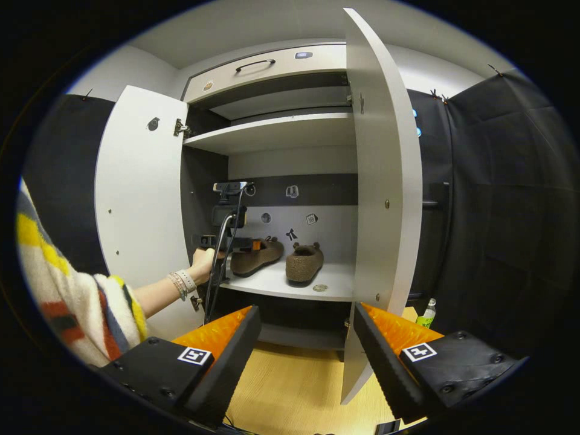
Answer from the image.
Range to the surface at (421, 241)? Reply in plain English. -> Approximately 860 millimetres.
depth check: the surface at (275, 311) vs the surface at (168, 309), which is farther
Reply in plain English. -> The surface at (275, 311) is more distant.
From the surface at (275, 311), how far is the surface at (421, 241)? Reply in plain English. -> My estimate is 837 millimetres.
What is the direct line distance between the surface at (270, 353) and the surface at (168, 309)? Reply in plain English. -> approx 355 millimetres
What's the depth to the surface at (264, 220)? Reply in plain English. -> Estimated at 733 millimetres.
Which of the two, the surface at (290, 93) or the surface at (335, 255), is further from the camera? Reply in plain English. -> The surface at (335, 255), by depth.
camera to the surface at (270, 353) distance pls
Reply in plain English. -> The camera is 476 millimetres from the surface at (270, 353).
Say how far the surface at (264, 220) is from the surface at (290, 93). Reply in plain English. -> Approximately 521 millimetres.
